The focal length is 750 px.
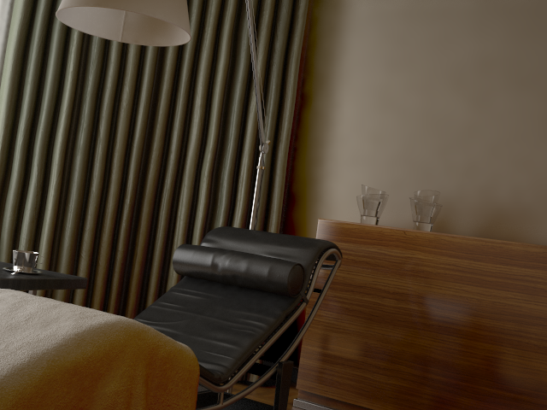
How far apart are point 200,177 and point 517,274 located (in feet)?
5.51

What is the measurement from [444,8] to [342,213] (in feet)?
3.88

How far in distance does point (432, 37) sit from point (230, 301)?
6.06 ft

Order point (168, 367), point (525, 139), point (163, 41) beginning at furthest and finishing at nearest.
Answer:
point (525, 139) → point (163, 41) → point (168, 367)

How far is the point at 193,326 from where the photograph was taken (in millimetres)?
2803

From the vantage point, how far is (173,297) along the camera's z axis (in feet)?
9.89

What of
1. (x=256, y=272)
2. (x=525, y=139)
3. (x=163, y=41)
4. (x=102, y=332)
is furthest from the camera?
(x=525, y=139)

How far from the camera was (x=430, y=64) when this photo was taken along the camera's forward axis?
3879 mm

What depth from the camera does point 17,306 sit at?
83.9 inches

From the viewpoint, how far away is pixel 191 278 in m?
3.14

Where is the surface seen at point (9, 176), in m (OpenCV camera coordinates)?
(-1.33, -0.14, 3.76)

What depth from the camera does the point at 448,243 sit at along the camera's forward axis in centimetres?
329

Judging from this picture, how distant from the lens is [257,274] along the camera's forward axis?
2.87 m

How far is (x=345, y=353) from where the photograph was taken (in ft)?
11.4

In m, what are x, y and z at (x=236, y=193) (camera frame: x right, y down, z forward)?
(-0.20, -0.06, 3.98)

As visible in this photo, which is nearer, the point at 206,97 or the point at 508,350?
the point at 508,350

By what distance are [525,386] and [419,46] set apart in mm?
1779

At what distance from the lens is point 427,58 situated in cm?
389

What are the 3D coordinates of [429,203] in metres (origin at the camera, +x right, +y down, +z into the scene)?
(0.71, -0.01, 3.48)

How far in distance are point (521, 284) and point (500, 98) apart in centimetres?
101

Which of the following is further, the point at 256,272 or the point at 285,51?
the point at 285,51

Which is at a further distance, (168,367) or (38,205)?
(38,205)

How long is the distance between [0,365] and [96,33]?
1330 millimetres
